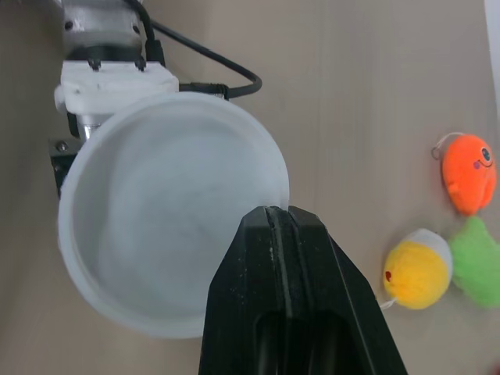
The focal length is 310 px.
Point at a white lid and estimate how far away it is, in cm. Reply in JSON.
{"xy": [165, 226], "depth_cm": 10.0}
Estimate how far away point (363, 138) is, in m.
0.349
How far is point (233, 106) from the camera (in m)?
0.094
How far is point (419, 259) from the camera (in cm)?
30.1
